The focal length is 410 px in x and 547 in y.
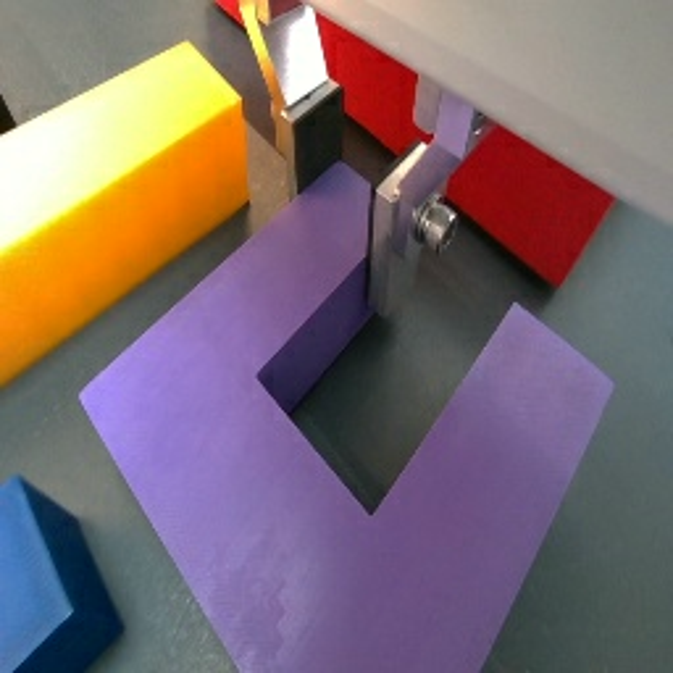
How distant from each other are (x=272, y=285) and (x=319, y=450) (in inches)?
1.70

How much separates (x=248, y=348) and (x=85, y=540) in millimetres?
62

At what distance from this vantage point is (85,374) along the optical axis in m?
0.140

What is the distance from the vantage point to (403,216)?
123 millimetres

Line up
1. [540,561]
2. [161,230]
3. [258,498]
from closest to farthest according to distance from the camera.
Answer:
1. [258,498]
2. [540,561]
3. [161,230]

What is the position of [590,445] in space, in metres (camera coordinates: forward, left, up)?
(0.138, -0.089, -0.028)

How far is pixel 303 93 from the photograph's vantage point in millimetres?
143

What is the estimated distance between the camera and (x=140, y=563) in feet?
0.382

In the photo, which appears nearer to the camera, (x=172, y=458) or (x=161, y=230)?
(x=172, y=458)

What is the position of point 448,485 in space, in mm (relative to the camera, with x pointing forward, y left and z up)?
(105, -31, -29)

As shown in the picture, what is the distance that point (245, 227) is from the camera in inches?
6.71

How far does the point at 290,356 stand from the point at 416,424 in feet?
0.151

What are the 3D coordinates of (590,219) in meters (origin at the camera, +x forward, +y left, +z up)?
(0.136, -0.087, 0.029)

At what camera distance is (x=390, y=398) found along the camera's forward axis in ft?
0.465

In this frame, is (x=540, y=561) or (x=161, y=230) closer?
(x=540, y=561)

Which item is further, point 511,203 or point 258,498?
point 511,203

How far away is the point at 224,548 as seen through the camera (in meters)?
0.096

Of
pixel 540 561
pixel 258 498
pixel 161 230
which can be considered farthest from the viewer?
pixel 161 230

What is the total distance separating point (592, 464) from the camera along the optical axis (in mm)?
135

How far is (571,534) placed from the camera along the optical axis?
0.125 meters

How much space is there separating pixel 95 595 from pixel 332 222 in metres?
0.110

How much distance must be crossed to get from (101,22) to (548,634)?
296 millimetres

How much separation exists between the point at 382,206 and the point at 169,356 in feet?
0.232
